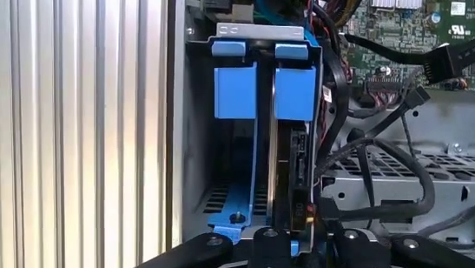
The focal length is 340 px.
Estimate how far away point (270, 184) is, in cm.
19.0
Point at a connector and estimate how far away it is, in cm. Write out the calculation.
Location: (443, 67)
Endpoints: (424, 68), (457, 59)
Span in the image = sqrt((457 - 424)^2 + (68 - 59)^2) = 34 px
Real span: about 1.4 cm
Distance = focal length * real span / span in the image = 340 * 1.4 / 34 = 14.0 cm
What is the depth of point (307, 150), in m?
0.187
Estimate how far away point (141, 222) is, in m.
0.340
